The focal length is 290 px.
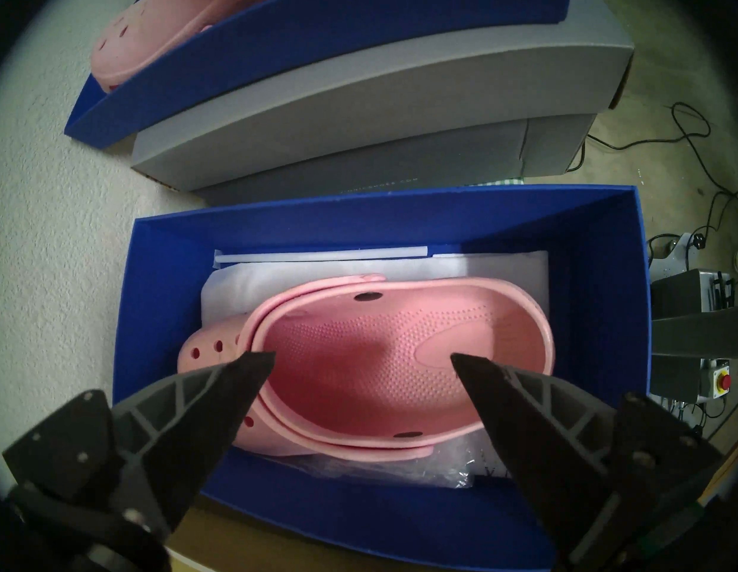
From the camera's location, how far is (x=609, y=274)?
12.4 centimetres

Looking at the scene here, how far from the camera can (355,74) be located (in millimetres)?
114

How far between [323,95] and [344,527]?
200mm

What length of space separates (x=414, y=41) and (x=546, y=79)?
2.31 inches

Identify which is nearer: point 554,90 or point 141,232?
point 554,90

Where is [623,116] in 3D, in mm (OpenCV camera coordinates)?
(1107, -729, 1002)

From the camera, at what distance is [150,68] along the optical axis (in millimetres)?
110

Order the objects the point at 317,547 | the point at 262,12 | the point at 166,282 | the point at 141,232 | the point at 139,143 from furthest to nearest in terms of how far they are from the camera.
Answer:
1. the point at 166,282
2. the point at 141,232
3. the point at 139,143
4. the point at 317,547
5. the point at 262,12

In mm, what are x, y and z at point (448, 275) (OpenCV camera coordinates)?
(55, -7, 197)

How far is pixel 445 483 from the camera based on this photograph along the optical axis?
6.36 inches

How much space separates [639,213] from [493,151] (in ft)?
0.296

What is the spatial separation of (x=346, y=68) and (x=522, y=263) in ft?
0.491

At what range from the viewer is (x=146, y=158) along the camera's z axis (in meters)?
0.156

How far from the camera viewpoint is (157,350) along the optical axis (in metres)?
0.201

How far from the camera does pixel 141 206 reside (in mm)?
233

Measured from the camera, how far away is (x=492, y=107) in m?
0.126

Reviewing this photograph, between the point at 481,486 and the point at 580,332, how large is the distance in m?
0.109

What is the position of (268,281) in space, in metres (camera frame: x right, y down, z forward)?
(-0.083, -0.004, 0.234)

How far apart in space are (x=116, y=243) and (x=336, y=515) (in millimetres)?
263

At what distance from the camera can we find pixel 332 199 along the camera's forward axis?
13.8cm

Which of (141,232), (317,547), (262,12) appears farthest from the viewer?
(141,232)

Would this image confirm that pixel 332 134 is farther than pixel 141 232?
No

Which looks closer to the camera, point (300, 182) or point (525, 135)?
point (525, 135)
